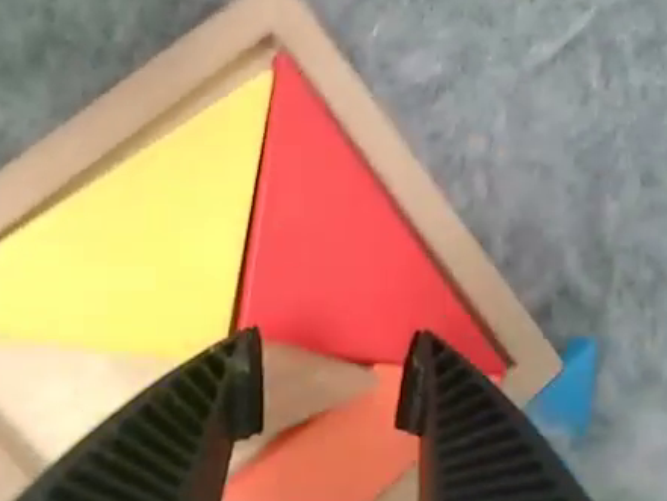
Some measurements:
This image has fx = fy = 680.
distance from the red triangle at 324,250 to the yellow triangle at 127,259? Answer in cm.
~4.5cm
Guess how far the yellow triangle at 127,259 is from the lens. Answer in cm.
~14.8cm
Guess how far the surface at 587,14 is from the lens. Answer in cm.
~19.0cm
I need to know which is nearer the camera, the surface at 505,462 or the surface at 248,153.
The surface at 505,462
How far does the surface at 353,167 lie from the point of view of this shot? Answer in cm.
~16.3cm
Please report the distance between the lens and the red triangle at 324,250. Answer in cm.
~16.1cm
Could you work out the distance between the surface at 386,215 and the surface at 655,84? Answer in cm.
~9.1cm
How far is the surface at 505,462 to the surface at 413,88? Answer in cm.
~10.6cm
